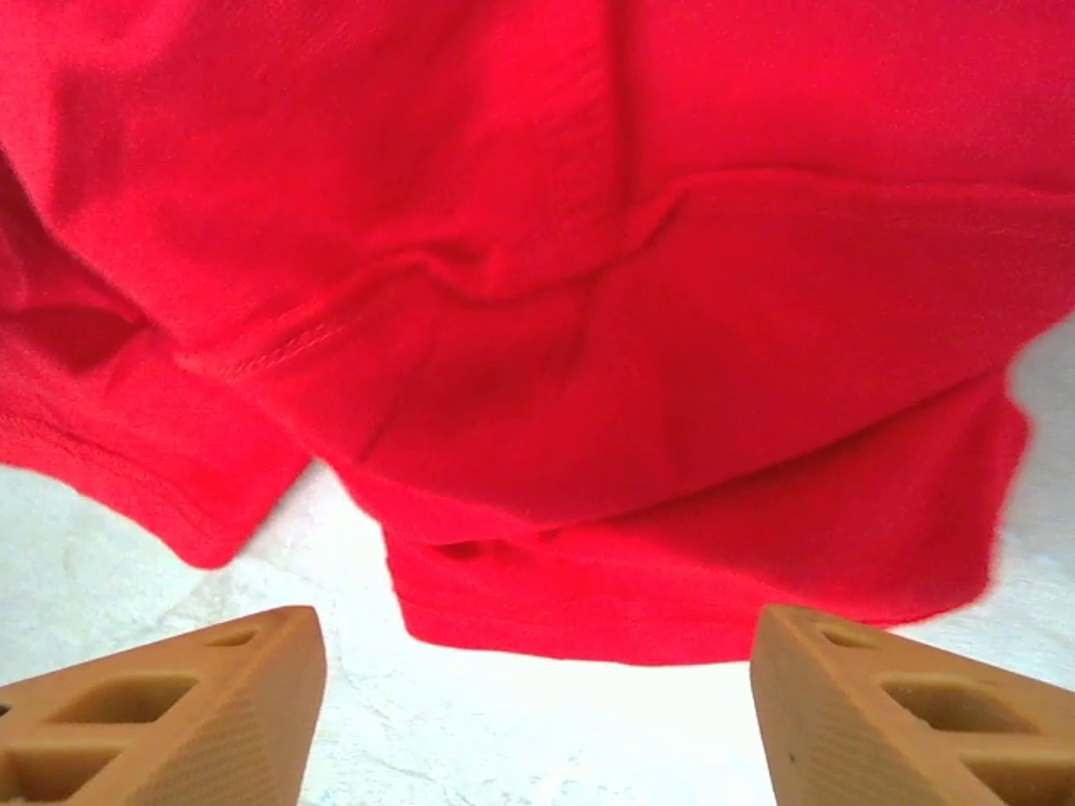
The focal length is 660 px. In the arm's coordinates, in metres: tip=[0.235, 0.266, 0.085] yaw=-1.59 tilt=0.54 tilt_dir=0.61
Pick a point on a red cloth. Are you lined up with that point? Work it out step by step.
Red cloth: pixel (644, 301)
Going straight down, the gripper lands at: (614, 554)
Offset right in the image: about 0.009 m
Offset up in the image: about 0.050 m
Image right, in the arm's axes = (cos(yaw), sin(yaw)) = (cos(-1.59), sin(-1.59)) = (-0.019, -1.000)
Image up, in the arm's axes = (-sin(yaw), cos(yaw)) = (1.000, -0.019)
Move = offset right * image right + offset up * image up = 0.009 * (-0.019, -1.000) + 0.050 * (1.000, -0.019) = (0.050, -0.010) m
Goal = tip + move = (0.235, 0.266) + (0.050, -0.010) = (0.285, 0.256) m
Length of the move = sqrt(0.050^2 + (-0.010)^2) = 0.051 m
Lined up (within 0.02 m)? 0.051 >= 0.02, so no
